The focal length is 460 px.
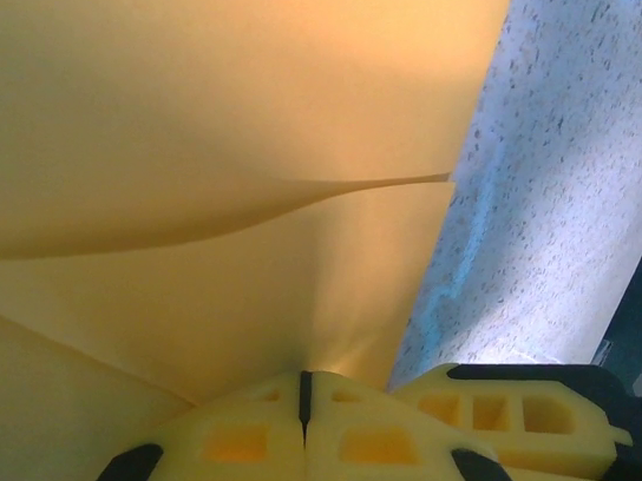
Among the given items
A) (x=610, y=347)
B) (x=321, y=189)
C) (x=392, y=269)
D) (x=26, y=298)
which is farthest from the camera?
(x=610, y=347)

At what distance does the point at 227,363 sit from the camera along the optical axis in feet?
0.25

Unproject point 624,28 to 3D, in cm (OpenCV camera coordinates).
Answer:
(10.3, -7.2, 15.8)

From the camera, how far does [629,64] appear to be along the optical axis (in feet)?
0.58

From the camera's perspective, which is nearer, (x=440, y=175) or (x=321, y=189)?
(x=321, y=189)

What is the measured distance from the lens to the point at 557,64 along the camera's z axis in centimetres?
12.8

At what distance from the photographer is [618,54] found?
0.542 feet

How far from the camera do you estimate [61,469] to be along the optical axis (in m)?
0.06

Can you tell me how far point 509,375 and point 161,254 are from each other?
9.5cm

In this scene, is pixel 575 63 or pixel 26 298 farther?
pixel 575 63

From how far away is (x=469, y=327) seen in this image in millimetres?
163

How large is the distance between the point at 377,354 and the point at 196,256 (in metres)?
0.07

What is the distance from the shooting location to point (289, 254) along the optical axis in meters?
0.08

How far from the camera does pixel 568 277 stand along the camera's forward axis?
25.4 centimetres

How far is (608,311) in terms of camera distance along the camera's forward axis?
1.504 ft

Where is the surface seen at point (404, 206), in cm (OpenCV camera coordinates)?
(1.7, -0.7, 9.5)

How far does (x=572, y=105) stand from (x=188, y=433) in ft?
0.49

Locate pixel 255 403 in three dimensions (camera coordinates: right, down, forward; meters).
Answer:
(-0.011, 0.027, 0.075)

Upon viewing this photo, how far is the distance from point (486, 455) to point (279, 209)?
1.76 inches

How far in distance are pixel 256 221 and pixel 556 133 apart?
0.12 metres

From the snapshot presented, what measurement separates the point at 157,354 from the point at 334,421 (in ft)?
0.09

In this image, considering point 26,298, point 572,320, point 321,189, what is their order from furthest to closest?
1. point 572,320
2. point 321,189
3. point 26,298

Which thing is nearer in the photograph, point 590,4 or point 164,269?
point 164,269
